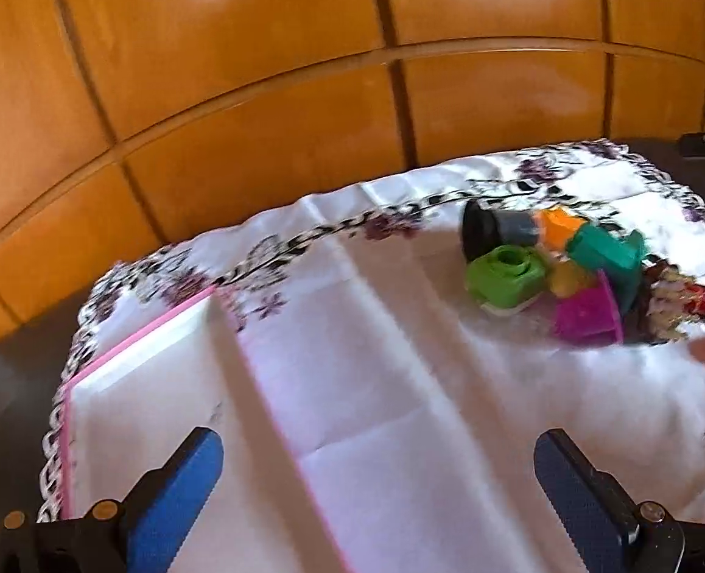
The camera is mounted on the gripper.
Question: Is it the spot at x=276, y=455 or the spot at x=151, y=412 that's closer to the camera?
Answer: the spot at x=276, y=455

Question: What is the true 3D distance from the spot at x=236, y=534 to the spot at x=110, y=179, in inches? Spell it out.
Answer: nineteen inches

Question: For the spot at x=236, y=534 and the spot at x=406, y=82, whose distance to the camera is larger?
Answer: the spot at x=406, y=82

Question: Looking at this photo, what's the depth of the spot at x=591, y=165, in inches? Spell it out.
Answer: sixteen inches

